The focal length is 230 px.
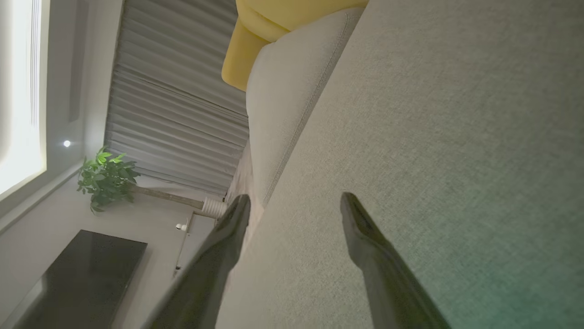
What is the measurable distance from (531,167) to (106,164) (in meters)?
3.730

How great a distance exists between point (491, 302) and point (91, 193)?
3.728m

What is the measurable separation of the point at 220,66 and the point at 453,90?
360.9 centimetres

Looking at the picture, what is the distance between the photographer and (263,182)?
629 mm

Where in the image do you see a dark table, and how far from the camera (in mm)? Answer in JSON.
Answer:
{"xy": [77, 269], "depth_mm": 2071}

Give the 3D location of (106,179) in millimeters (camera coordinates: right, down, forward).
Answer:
(-2330, -46, 2771)

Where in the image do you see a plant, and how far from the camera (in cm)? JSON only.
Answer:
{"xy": [107, 178], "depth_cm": 276.5}

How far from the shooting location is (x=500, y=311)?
8.8 centimetres

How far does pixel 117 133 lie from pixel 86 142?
48.2 cm

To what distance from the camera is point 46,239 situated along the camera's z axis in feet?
7.252

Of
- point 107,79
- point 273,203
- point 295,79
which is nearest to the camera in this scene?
point 273,203

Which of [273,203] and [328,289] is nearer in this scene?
[328,289]

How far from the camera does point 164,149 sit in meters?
3.614

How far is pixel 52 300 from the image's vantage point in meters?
1.776

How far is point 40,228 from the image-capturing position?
2.260 metres

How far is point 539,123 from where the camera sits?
0.306ft

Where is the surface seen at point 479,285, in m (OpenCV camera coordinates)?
(0.083, 0.046, 0.098)

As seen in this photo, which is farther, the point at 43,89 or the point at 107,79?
the point at 107,79

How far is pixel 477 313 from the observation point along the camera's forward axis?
0.095 metres
